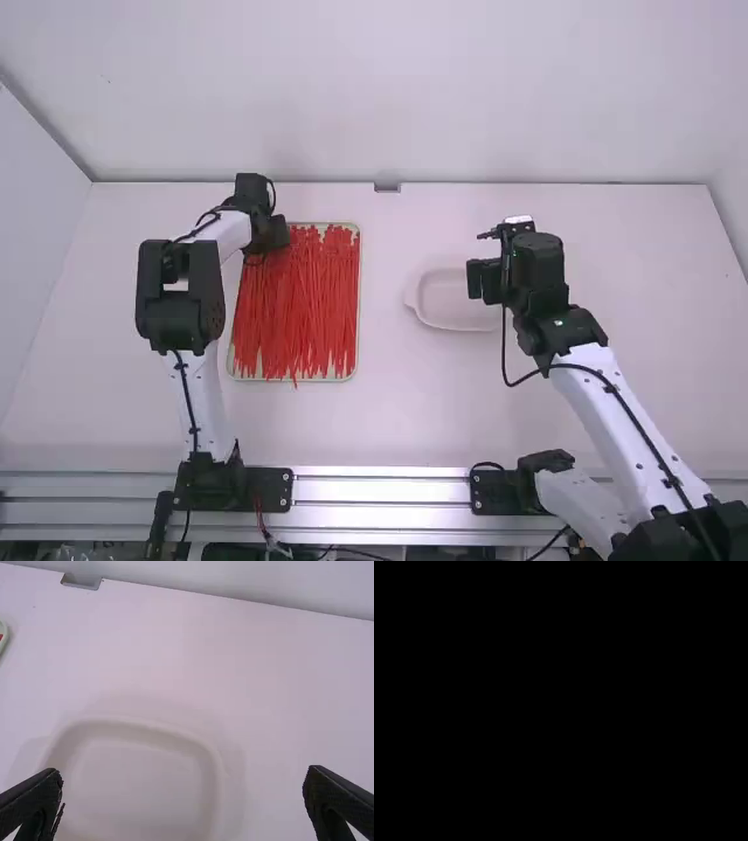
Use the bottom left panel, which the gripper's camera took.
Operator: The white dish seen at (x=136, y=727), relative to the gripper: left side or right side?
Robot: left
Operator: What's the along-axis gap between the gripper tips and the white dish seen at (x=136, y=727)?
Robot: 17.6 centimetres
